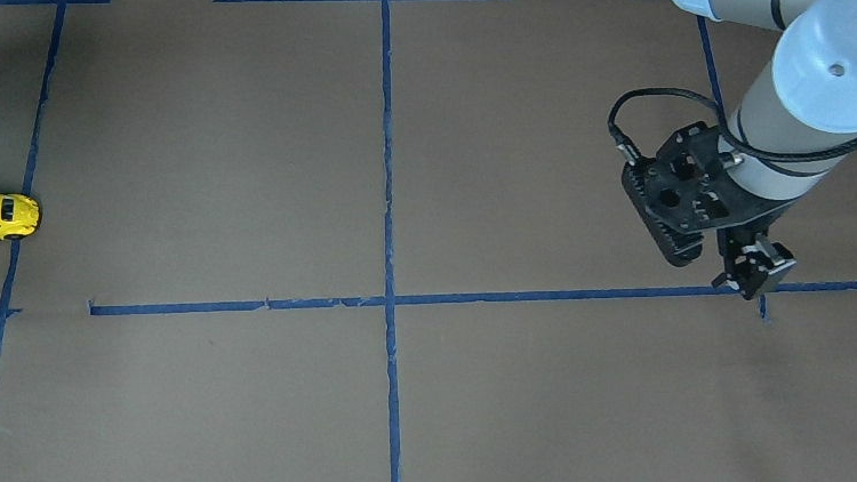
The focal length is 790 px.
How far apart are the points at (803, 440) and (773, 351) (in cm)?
9.3
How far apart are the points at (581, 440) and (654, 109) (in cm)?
40.5
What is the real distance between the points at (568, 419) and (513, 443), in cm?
6.0
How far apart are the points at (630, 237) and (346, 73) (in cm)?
38.4
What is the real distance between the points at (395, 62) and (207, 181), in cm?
26.4
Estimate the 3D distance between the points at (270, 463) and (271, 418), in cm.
4.2
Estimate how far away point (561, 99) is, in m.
0.945
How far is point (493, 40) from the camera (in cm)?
97.5
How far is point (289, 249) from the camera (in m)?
0.853
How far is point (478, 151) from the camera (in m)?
0.913
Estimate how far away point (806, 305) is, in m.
0.851
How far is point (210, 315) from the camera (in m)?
0.821
